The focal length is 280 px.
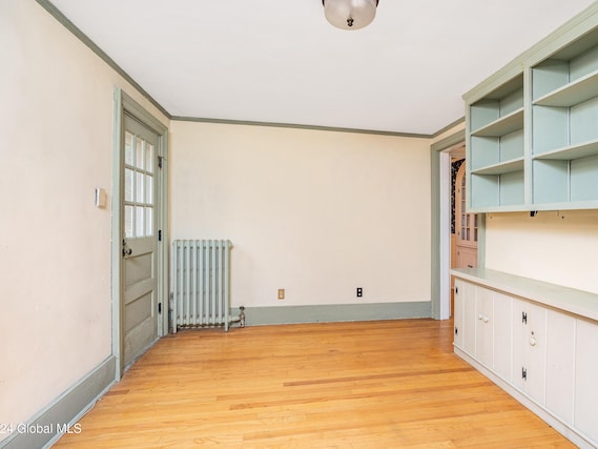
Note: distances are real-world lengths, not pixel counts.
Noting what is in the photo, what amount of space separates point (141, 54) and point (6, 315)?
170cm

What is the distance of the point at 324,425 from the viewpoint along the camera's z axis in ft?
5.35

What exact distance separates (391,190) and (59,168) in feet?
10.0

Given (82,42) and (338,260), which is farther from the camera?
(338,260)

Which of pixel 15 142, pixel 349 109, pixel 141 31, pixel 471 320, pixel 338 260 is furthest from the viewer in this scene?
pixel 338 260

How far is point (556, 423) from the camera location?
60.4 inches

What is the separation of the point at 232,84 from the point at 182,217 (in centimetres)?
154

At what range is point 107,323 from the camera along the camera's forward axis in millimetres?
2053

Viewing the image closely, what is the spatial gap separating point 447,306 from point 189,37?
12.2 feet

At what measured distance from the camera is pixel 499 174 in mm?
2415

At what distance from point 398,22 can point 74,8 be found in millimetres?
1746

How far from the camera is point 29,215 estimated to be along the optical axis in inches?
56.5

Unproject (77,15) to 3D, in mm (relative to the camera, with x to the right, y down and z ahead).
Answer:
(-1211, -1147, 1603)

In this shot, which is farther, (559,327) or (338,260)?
(338,260)

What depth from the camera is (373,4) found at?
132 cm

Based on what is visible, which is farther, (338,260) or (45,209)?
(338,260)

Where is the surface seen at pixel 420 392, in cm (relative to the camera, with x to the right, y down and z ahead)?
(85, 117, 192)

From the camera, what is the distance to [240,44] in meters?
1.79

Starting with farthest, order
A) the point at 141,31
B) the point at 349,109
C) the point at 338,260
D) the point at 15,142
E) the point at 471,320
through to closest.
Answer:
the point at 338,260 > the point at 349,109 > the point at 471,320 > the point at 141,31 > the point at 15,142

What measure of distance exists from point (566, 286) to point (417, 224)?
5.68 ft

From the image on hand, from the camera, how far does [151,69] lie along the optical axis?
7.07 feet

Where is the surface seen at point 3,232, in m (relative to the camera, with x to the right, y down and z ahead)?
(-1.30, 0.04, 1.30)

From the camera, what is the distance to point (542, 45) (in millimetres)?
1667
